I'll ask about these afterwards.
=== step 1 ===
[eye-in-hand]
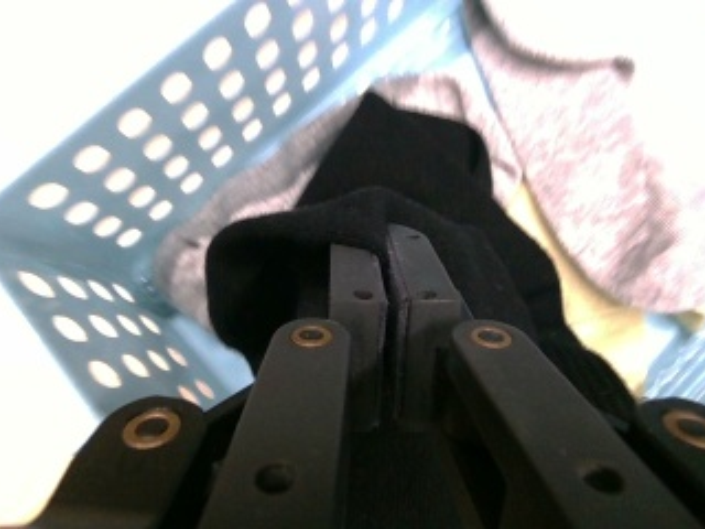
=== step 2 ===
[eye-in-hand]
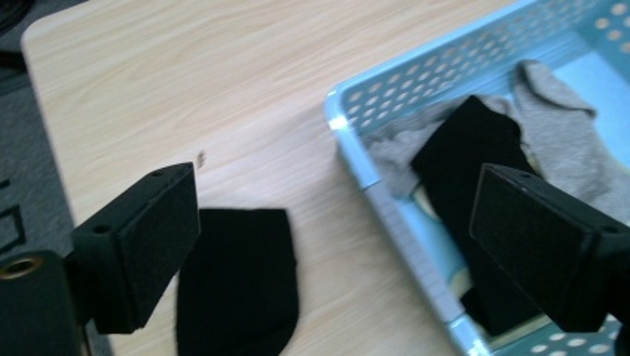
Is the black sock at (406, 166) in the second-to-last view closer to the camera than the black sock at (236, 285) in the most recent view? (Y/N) Y
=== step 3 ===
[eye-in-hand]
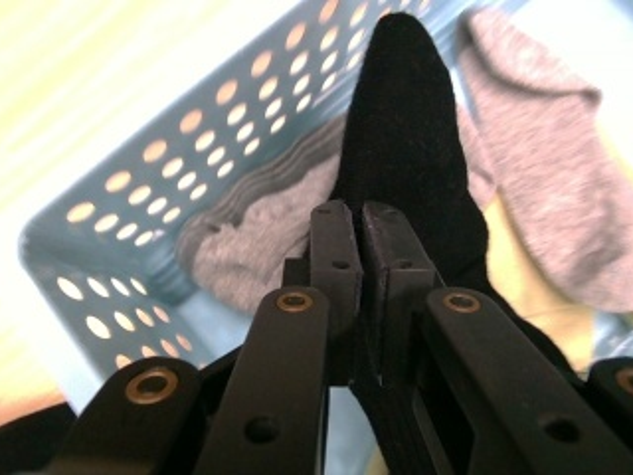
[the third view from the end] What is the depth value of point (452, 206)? 16.6 cm
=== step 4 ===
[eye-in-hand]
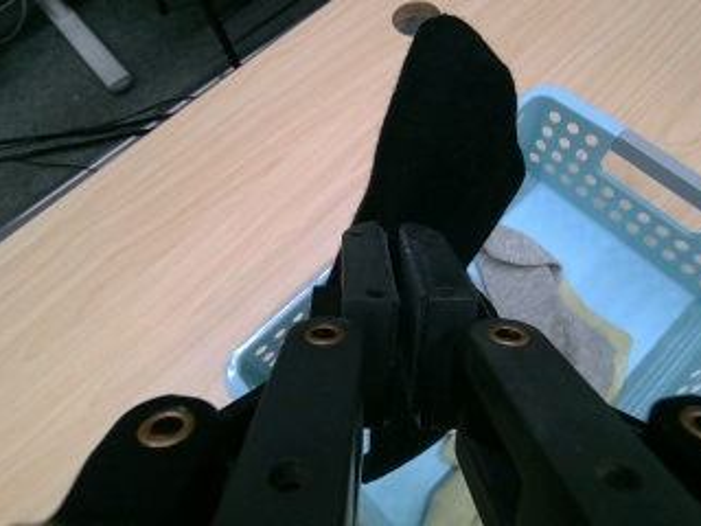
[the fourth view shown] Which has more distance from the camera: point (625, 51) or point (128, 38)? Point (128, 38)
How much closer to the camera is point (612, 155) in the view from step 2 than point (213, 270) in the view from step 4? 12.0 cm
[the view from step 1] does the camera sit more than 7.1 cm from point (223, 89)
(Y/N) Y
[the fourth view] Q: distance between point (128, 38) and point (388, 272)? 162.2 cm
